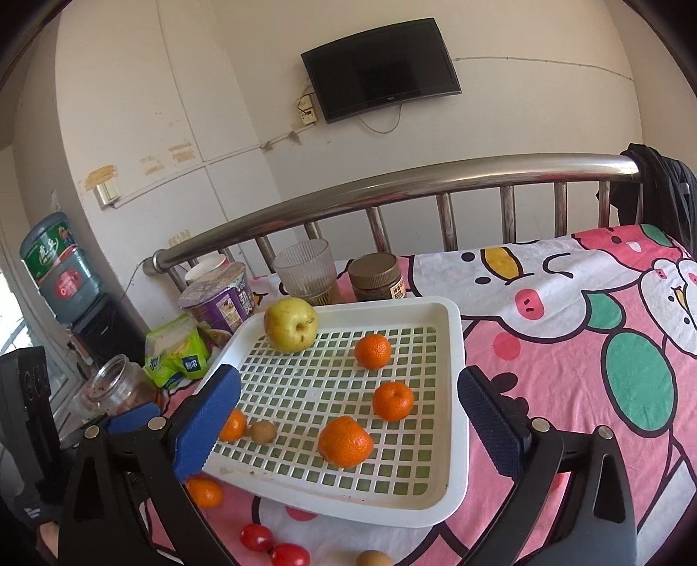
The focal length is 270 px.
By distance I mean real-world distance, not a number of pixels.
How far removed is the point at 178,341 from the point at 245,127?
4.901ft

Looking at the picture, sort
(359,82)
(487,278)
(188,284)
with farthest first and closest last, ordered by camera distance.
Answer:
(359,82) > (188,284) > (487,278)

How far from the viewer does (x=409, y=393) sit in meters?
0.218

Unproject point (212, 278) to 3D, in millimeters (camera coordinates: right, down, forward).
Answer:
(-229, -22, 421)

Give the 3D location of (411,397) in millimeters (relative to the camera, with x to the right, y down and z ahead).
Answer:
(57, 93, 217)

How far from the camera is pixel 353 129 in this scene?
1.305 meters

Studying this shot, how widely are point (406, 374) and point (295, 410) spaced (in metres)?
0.126

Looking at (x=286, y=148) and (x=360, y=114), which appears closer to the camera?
(x=360, y=114)

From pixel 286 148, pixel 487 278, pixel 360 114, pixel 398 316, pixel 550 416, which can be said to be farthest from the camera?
pixel 286 148

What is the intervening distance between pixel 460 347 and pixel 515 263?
23.3 cm

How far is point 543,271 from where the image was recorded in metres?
0.330

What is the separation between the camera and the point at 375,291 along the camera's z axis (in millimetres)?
350

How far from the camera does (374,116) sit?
1231mm

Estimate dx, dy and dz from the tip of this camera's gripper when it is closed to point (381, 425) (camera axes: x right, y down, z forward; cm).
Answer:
(3.2, 8.8, 9.6)

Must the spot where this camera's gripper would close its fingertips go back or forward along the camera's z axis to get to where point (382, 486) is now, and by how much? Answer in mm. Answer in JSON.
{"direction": "forward", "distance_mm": 44}

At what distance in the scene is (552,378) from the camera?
0.202 m

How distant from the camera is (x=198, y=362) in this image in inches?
13.80

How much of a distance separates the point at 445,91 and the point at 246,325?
1380 millimetres

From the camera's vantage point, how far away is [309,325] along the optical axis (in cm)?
32.3

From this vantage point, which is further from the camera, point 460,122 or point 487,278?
point 460,122

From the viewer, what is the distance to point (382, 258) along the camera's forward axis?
373 millimetres

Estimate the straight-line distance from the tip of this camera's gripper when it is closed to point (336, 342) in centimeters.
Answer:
21.4

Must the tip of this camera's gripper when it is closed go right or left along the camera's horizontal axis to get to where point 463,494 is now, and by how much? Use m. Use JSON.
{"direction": "right", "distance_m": 0.079}

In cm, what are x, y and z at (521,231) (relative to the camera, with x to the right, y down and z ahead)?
(107.8, -36.6, 136.1)

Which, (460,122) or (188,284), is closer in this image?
(188,284)

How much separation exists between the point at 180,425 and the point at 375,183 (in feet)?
1.620

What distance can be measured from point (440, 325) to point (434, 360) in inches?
1.87
